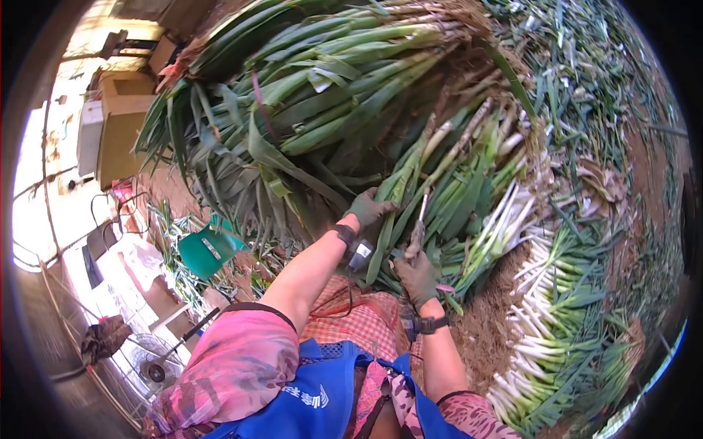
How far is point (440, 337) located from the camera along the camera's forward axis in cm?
37.6

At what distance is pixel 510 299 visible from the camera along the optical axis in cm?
79.0

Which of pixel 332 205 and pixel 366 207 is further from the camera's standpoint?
pixel 332 205

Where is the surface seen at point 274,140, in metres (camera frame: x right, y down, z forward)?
(-0.159, -0.165, 0.396)

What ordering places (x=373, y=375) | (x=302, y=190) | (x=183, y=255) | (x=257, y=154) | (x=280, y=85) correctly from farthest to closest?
(x=183, y=255) > (x=302, y=190) > (x=257, y=154) > (x=280, y=85) > (x=373, y=375)

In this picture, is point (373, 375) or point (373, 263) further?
point (373, 263)

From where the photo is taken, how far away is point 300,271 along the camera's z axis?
0.35 meters

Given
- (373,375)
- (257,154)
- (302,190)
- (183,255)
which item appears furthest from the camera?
(183,255)

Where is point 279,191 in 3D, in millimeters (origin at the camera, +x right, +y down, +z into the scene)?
(-158, -70, 441)

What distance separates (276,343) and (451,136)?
22.89 inches

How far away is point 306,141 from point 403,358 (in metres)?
0.43

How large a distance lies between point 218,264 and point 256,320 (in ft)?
3.46

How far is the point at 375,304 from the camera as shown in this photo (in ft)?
1.91

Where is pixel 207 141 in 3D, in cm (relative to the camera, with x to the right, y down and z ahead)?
(-32.0, -18.2, 38.5)

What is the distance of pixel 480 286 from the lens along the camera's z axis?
101.4cm

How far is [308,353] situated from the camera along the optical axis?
11.63 inches

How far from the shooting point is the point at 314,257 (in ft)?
1.23

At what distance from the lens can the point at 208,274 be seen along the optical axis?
37.74 inches

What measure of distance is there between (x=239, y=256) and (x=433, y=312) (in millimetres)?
1431

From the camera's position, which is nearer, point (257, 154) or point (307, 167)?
point (257, 154)

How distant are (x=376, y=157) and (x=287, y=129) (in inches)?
10.00

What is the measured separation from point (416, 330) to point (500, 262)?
0.80m

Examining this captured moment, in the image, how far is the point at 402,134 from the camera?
508 mm
